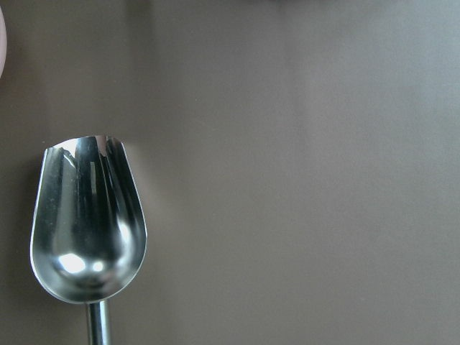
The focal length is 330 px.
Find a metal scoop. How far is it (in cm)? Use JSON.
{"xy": [88, 242], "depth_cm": 29.9}
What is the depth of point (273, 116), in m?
0.336
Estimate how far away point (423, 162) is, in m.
0.347
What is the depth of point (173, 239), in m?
0.328
